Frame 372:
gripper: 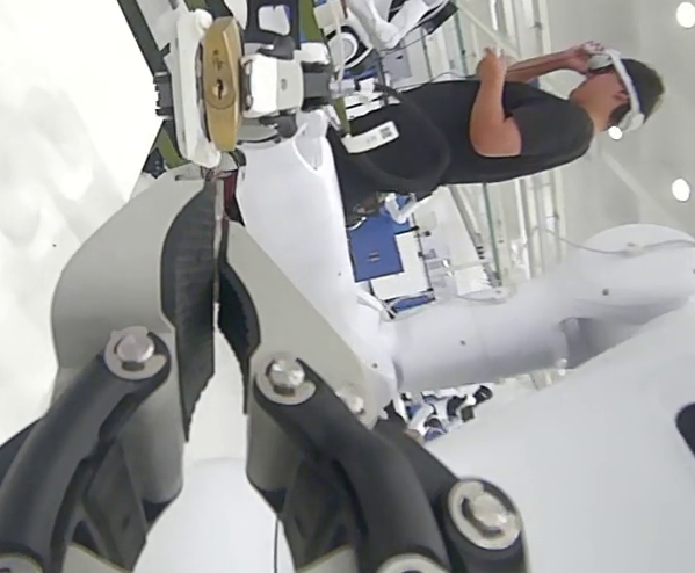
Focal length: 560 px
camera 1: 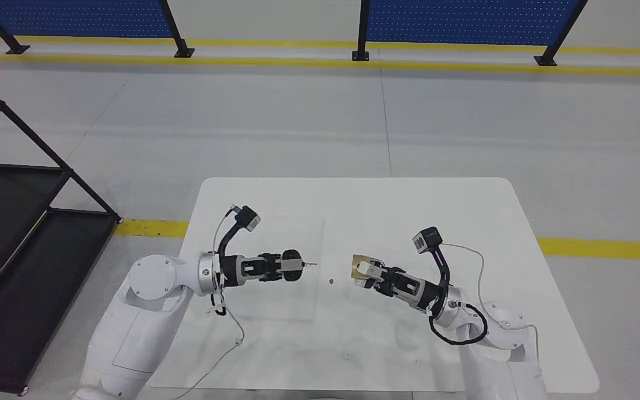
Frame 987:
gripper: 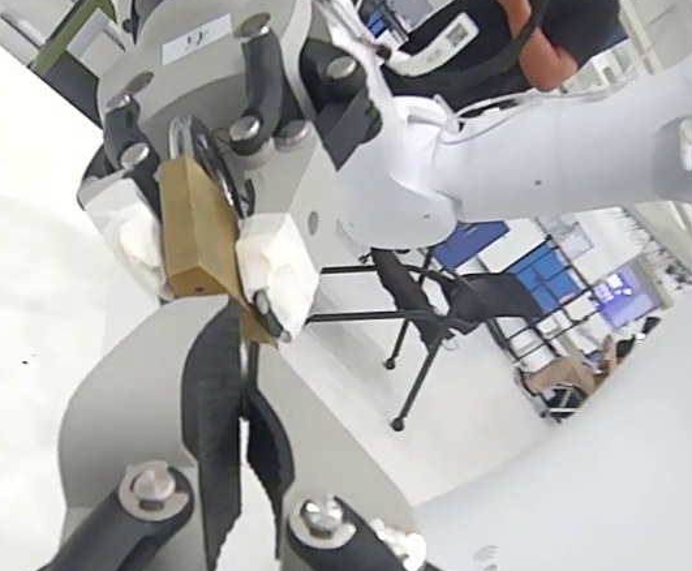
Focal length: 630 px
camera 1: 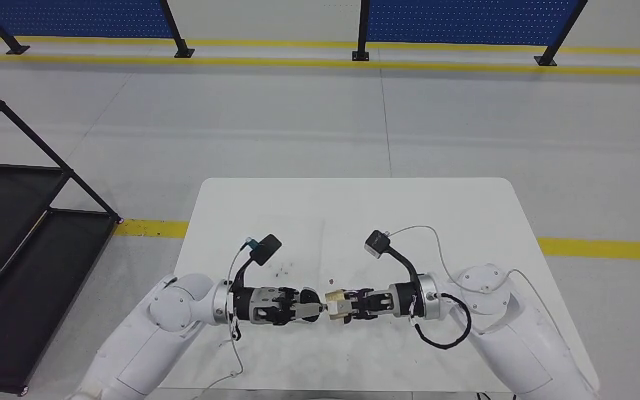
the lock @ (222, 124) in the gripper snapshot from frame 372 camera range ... 20 cm.
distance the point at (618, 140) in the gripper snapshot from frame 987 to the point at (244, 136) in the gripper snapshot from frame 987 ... 41 cm.
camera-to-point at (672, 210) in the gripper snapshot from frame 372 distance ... 585 cm.
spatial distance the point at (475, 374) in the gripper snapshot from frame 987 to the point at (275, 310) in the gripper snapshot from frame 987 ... 450 cm.
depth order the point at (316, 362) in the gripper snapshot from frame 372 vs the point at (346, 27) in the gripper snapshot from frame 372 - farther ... The point at (346, 27) in the gripper snapshot from frame 372.
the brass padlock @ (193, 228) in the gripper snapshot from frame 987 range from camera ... 13 cm.
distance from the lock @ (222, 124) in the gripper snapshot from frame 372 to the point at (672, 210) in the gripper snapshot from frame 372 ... 648 cm.
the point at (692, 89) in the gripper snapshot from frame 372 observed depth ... 513 cm.
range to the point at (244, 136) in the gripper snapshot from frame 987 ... 16 cm.
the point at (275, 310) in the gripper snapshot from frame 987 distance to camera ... 13 cm.
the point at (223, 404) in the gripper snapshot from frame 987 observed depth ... 11 cm.
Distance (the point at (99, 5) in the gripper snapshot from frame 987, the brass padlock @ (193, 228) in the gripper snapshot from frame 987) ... 174 cm.
